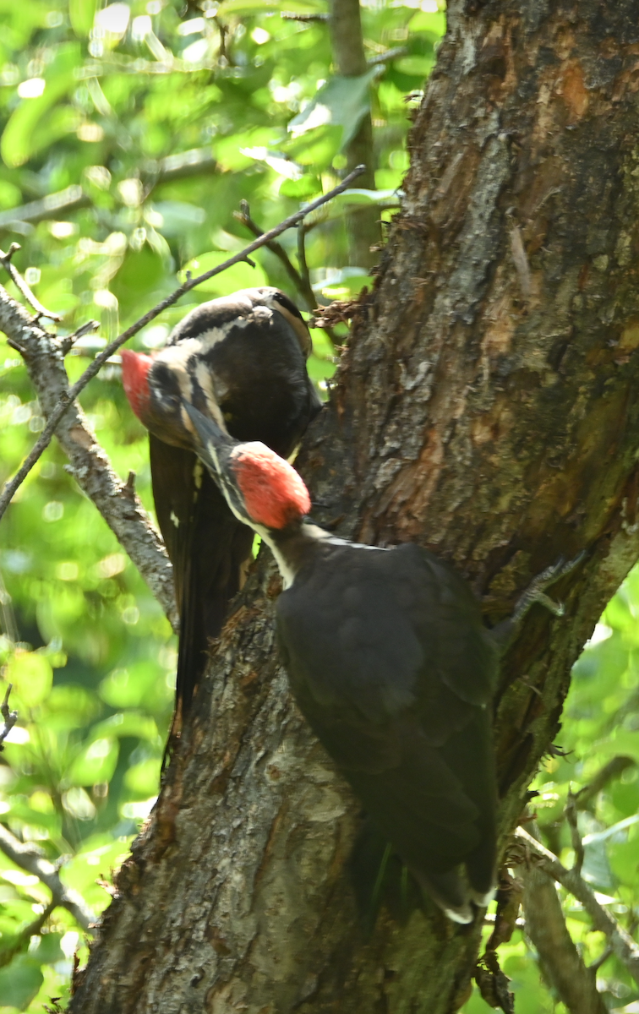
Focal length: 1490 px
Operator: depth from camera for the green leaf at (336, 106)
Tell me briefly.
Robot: Approximately 125.7 cm.
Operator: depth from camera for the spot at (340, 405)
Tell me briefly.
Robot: Approximately 108.0 cm.
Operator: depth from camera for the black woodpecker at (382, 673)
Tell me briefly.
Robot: Approximately 96.3 cm.
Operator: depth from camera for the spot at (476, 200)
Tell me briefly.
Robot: Approximately 100.2 cm.
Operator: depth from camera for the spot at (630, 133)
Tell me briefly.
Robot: Approximately 96.1 cm.
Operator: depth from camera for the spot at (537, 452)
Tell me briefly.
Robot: Approximately 98.9 cm.
